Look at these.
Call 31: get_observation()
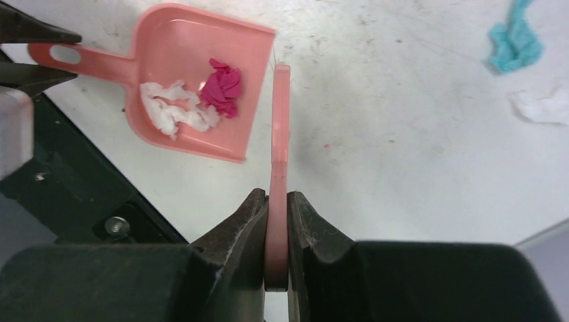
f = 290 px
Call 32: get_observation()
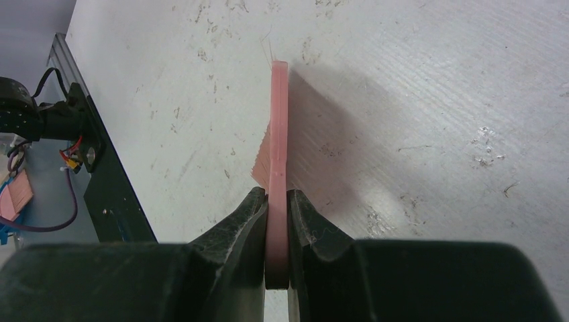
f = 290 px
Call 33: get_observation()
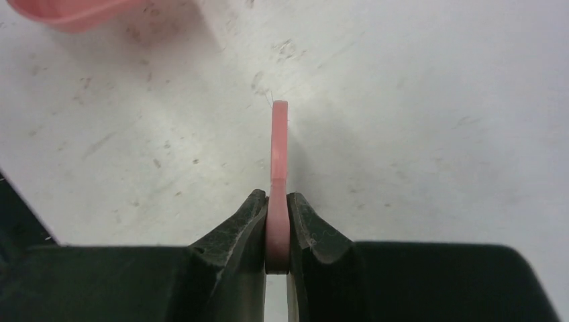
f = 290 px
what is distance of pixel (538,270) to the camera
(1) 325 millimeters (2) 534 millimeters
(1) 325 millimeters
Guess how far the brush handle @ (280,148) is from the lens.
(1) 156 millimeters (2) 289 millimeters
(1) 156 millimeters
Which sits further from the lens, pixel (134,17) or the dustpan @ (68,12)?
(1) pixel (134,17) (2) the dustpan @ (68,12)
(1) pixel (134,17)
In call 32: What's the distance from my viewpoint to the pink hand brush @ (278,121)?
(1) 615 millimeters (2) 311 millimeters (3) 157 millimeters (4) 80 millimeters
(3) 157 millimeters
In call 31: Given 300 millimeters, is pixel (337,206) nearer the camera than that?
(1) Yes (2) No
(2) No
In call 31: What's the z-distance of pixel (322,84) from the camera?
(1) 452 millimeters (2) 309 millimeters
(2) 309 millimeters
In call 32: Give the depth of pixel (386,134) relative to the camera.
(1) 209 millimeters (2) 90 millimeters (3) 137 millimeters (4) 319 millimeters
(1) 209 millimeters
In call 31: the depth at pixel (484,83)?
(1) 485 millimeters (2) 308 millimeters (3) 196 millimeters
(2) 308 millimeters
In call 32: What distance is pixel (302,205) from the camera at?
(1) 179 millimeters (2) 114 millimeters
(2) 114 millimeters
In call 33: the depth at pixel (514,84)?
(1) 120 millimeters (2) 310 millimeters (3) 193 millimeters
(2) 310 millimeters
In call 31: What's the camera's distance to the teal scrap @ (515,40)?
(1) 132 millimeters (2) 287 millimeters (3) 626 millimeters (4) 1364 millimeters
(2) 287 millimeters
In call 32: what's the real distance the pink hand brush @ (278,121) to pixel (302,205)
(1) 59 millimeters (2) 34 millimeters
(1) 59 millimeters
